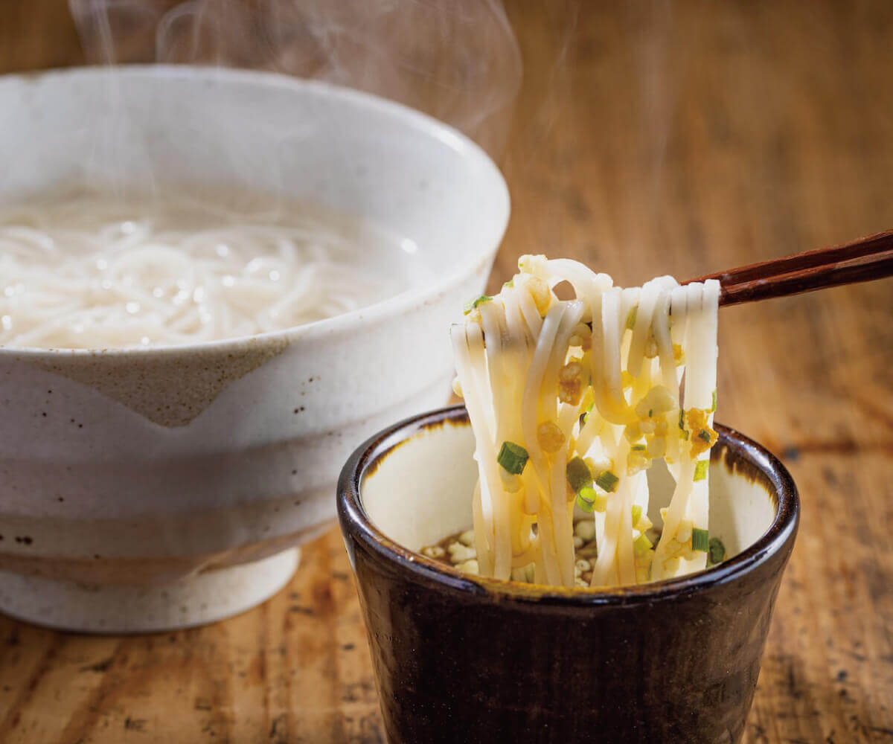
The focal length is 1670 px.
The z-distance from the camera to point x=342, y=273 is 17.1 in.
The z-distance from the camera to the glazed cup interior at x=448, y=476 is 13.5 in.
The z-distance from the camera to the bowl rim at x=541, y=593 is 11.0 in.
